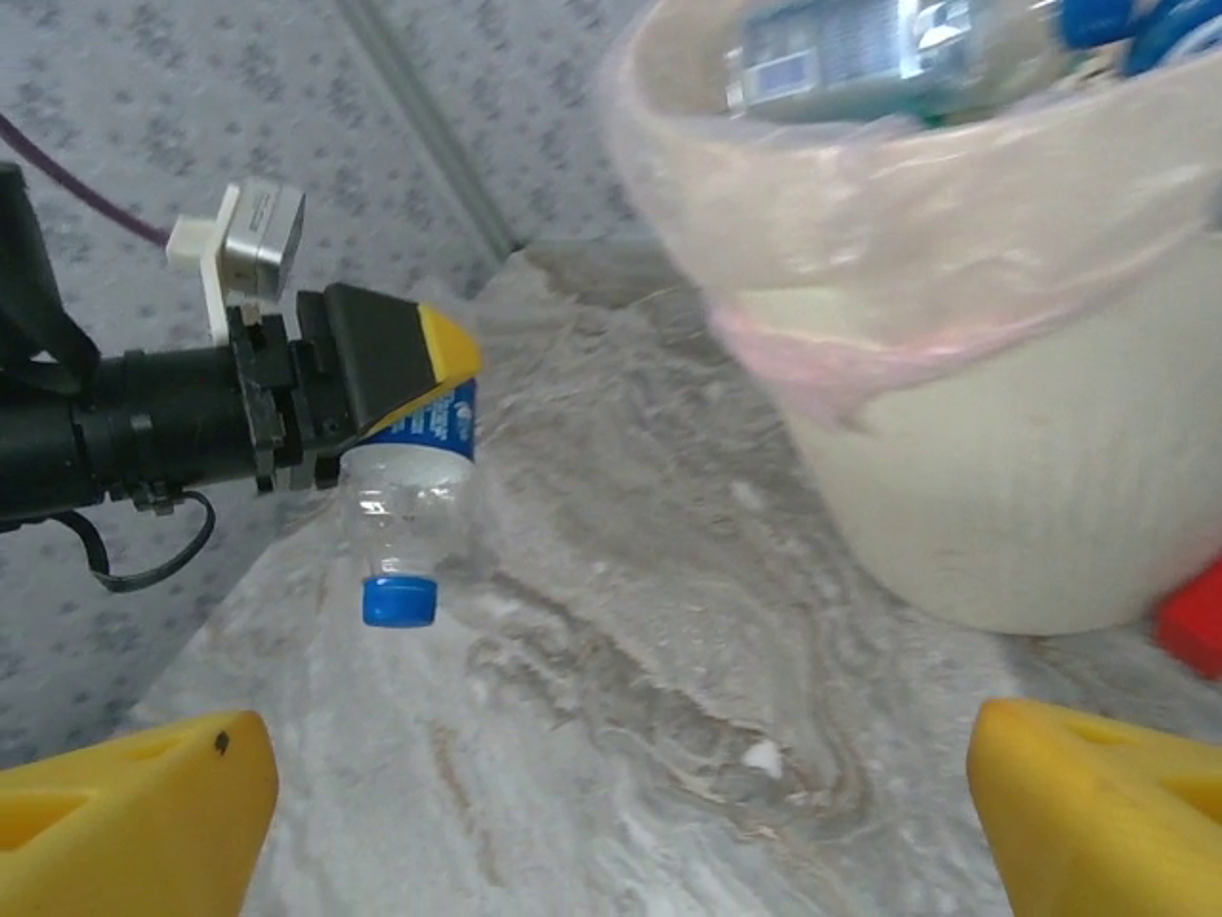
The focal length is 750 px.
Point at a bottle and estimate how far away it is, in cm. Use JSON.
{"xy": [409, 478], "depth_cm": 30.9}
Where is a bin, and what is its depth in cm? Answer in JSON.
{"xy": [974, 314], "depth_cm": 21.2}
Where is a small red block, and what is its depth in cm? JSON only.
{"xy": [1190, 616], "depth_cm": 33.2}
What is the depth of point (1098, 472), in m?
0.267
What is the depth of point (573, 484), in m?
0.591
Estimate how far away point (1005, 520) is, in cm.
30.0
